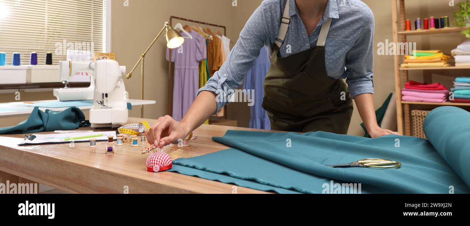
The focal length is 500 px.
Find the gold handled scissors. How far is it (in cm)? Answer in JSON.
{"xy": [369, 164], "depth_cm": 135.3}
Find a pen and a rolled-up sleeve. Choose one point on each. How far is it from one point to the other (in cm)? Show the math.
Pen: at (84, 137), depth ≈ 172.1 cm
Rolled-up sleeve: at (239, 59), depth ≈ 181.4 cm
Offset across the image ≈ 60.2 cm
Depth offset = 181.4 − 172.1 = 9.3 cm
Straight-line distance = √(offset across the image² + depth offset²) = √(60.2² + 9.3²) = 60.9 cm
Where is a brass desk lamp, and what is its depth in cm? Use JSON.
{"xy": [170, 43], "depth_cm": 309.3}
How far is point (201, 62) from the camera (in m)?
4.166
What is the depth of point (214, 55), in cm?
425.0
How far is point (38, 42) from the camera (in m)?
3.459
